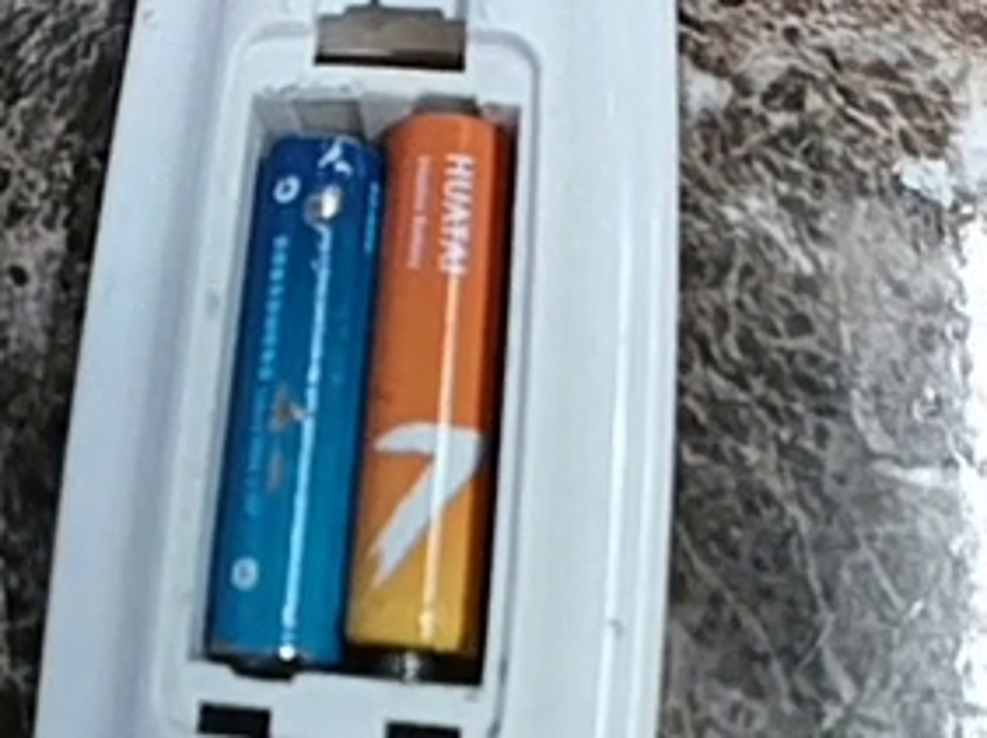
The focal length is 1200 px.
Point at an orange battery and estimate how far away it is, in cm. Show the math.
Position in the image: (442, 274)
Edges: (412, 673), (449, 111)
Size in the image = √((449 - 412)² + (673 - 111)²) = 563 px
Actual size ≈ 4.4 cm
Depth = focal length · actual size / size in the image = 1200 · 4.4 / 563 = 9.4 cm
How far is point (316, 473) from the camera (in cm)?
8.9
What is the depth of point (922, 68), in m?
0.108
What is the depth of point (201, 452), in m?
0.090
